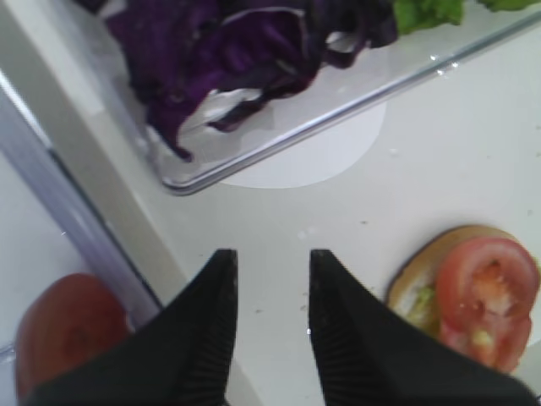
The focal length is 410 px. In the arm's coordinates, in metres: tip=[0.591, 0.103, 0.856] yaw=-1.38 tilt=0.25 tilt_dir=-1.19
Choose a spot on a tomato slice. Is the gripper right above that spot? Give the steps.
Tomato slice: at (487, 283)
Where the gripper would land: (233, 197)
Error right in the picture ≈ 0.120 m
Error up in the picture ≈ -0.049 m
Picture right, in the arm's axes = (cos(yaw), sin(yaw)) = (cos(-1.38), sin(-1.38)) = (0.190, -0.982)
Picture up, in the arm's axes = (-sin(yaw), cos(yaw)) = (0.982, 0.190)
Move = error right × picture right + error up × picture up = 0.120 × (0.190, -0.982) + (-0.049) × (0.982, 0.190) = (-0.025, -0.127) m
Target = tip + move = (0.591, 0.103) + (-0.025, -0.127) = (0.566, -0.024) m
Distance to move = √((-0.025)² + (-0.127)²) = 0.129 m
Lined up (within 0.02 m)? 0.129 ≥ 0.02, so no
